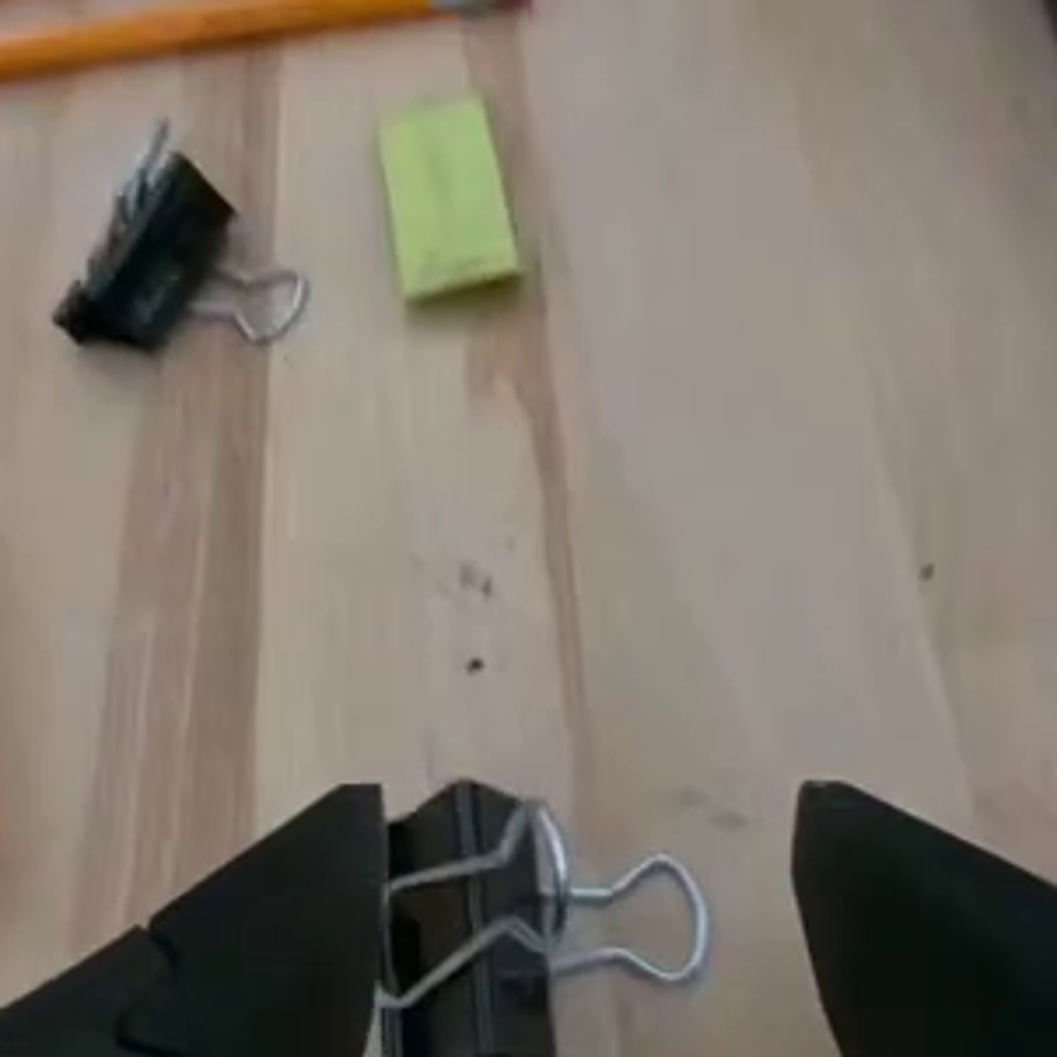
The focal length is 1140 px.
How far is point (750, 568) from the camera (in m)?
0.161
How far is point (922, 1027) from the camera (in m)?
0.081
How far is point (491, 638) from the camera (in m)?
0.165
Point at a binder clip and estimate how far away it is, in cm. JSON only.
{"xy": [477, 894], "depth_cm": 14.4}
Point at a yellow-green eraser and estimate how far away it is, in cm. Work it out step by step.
Position in the image: (453, 243)
Endpoints: (391, 208), (501, 187)
Size in pixels = √((501 - 391)² + (208 - 187)²) = 112 px
True size ≈ 1.9 cm
Depth = focal length × true size / size in pixels = 1140 × 1.9 / 112 = 19.3 cm
